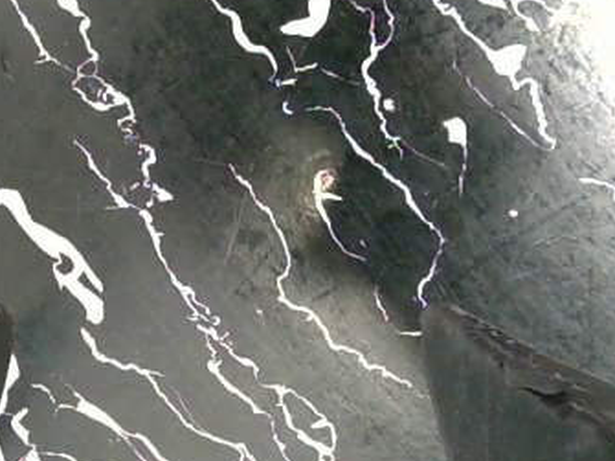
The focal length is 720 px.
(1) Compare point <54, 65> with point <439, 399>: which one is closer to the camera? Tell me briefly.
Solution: Point <439, 399> is nearer.
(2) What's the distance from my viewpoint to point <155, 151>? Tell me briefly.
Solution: Somewhere near 20.5 cm.
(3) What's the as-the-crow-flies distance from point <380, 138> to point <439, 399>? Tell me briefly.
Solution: That's roughly 7.6 cm.
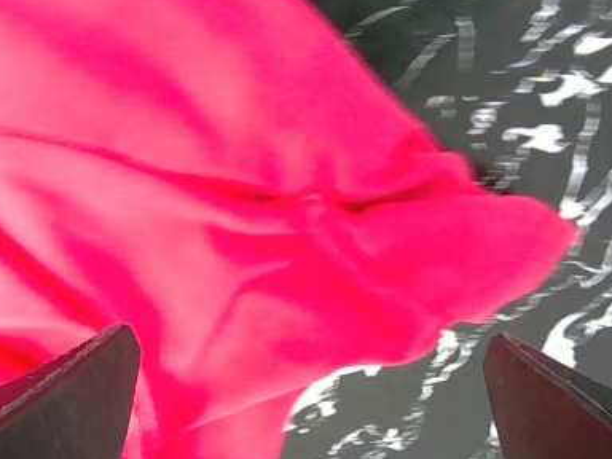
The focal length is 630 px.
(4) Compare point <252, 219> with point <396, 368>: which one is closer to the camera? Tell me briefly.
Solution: Point <252, 219> is nearer.
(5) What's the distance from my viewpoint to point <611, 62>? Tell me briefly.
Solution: Somewhere near 22.4 cm.
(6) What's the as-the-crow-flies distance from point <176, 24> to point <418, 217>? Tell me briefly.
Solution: That's roughly 9.4 cm.
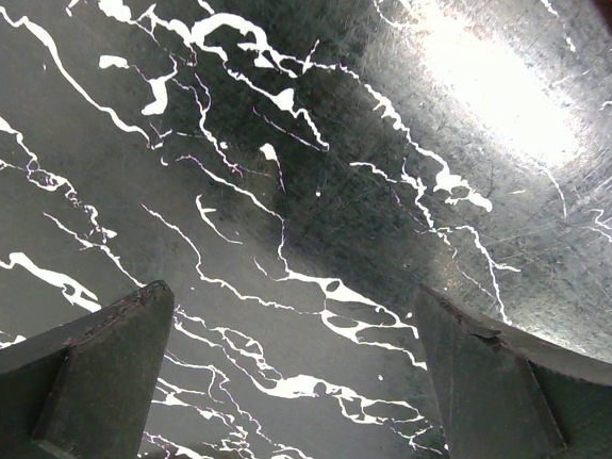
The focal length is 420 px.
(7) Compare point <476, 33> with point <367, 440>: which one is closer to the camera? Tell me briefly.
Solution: Point <476, 33> is nearer.
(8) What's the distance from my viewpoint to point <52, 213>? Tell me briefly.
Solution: Somewhere near 18.6 cm.
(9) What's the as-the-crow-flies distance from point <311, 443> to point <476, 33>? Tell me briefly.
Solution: That's roughly 21.3 cm.
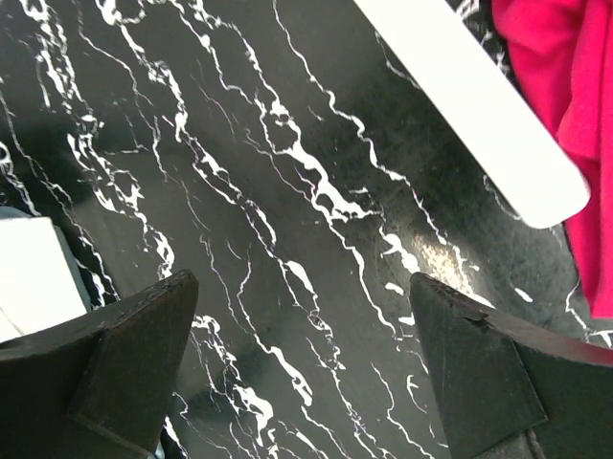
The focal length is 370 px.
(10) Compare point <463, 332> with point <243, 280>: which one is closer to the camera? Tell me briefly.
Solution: Point <463, 332> is nearer.
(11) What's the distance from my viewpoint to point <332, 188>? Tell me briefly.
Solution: Somewhere near 23.1 cm.
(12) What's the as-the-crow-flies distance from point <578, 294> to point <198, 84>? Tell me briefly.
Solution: That's roughly 25.9 cm.
